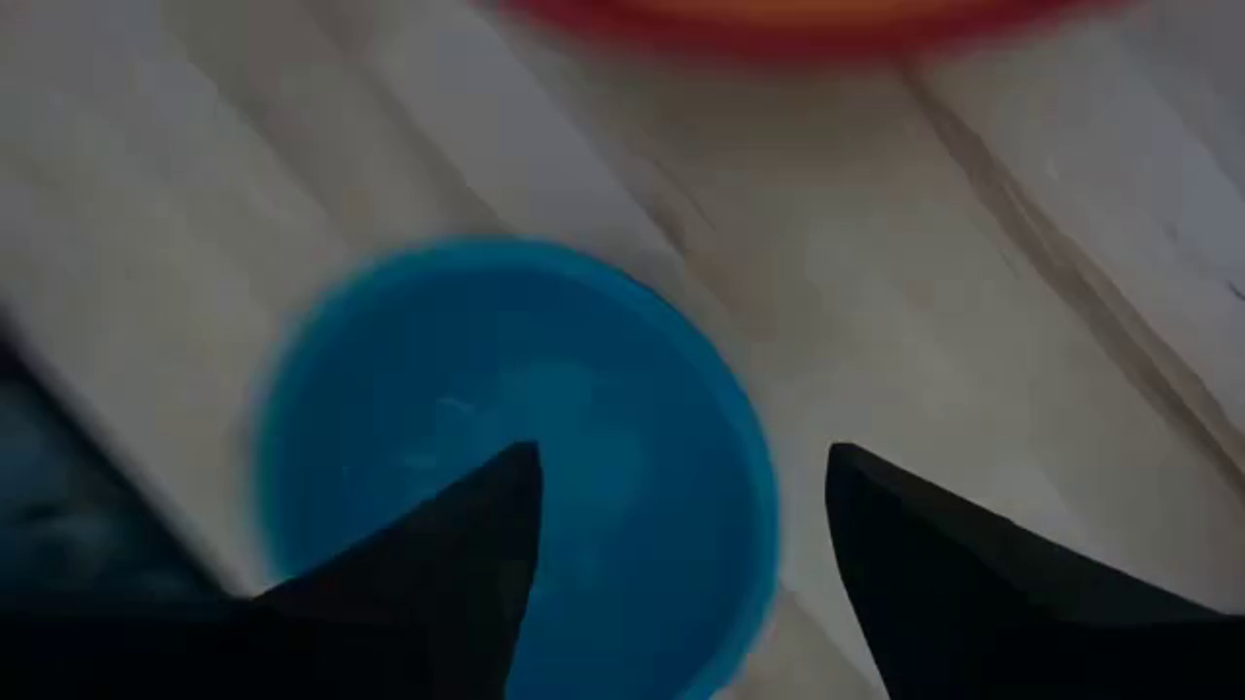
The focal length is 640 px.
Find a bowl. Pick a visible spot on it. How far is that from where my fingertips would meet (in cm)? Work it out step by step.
Where the fingertips would meet: at (689, 462), depth ≈ 10.9 cm
Bowl: at (491, 343), depth ≈ 21.7 cm
Forward = object depth - fingertip depth = 21.7 - 10.9 = 10.8 cm
Right of the fingertips ≈ -5.7 cm
Down from the fingertips ≈ -2.2 cm
Straight-line distance = √(forward² + right² + down²) = √(10.8² + (-5.7)² + (-2.2)²) = 12.4 cm
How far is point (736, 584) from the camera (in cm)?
17.8
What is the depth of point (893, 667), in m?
0.08
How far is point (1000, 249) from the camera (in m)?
0.20
